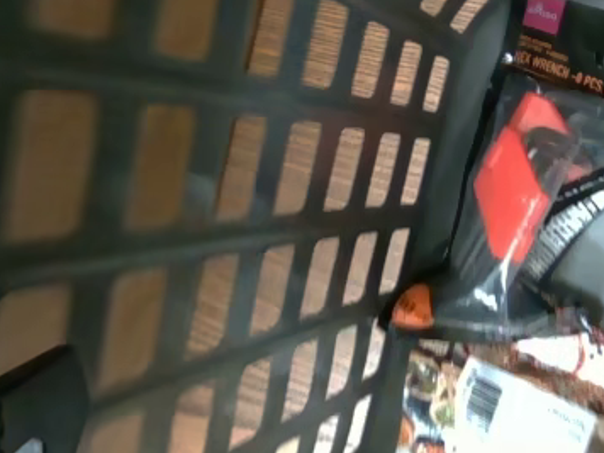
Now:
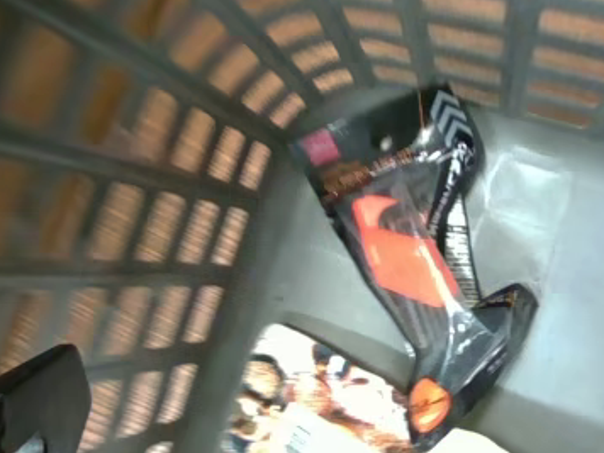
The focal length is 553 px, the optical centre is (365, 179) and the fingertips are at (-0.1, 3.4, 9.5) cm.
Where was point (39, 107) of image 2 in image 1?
[199, 35]
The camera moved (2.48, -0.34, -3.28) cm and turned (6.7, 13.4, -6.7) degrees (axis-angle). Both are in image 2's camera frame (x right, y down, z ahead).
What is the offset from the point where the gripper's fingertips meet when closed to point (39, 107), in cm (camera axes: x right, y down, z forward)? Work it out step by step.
Match in image 1: (199, 35)
Lens distortion: small
With the camera's turn undone = (199, 35) rotated by (-6.7, -13.4, 6.7) degrees = (68, 64)
Disparity in y = 64 - 107 = -43 px
Pixels from centre = 64 - 179 = -115 px
Depth = (focal length * move down - pixels from centre * move ahead) / disparity = (553 * (-0.34) - (-115) * (-3.28)) / (-43) = (-188.02 - 377.2) / (-43) = -565.22 / (-43) = 13.1 cm
Right of the camera = (x - centre x) * depth / focal length = (39 - 365) * 13.1 / 553 = -7.7 cm
Down from the camera = (y - centre y) * depth / focal length = (107 - 179) * 13.1 / 553 = -1.7 cm
Offset = (right, down, depth) - fingertips = (-7.7, -1.7, 13.1) - (-0.1, 3.4, 9.5) = (-7.6, -5.1, 3.6) cm
If I closed now, would that point be between the fingertips? no
